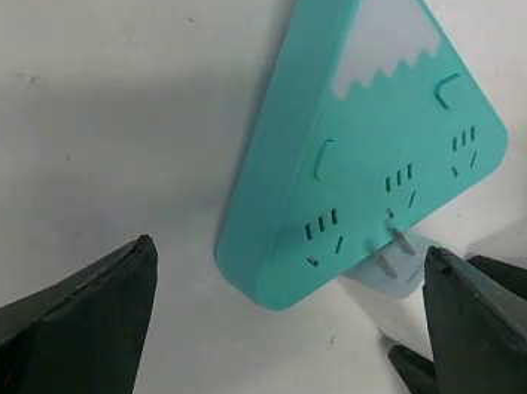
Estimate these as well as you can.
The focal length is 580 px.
- If the robot shifts sideways to the camera's left, does it go toward or away from the teal power strip?
- Away from
- Which side of centre, left or right, is the only one the teal power strip is absent from?
- Left
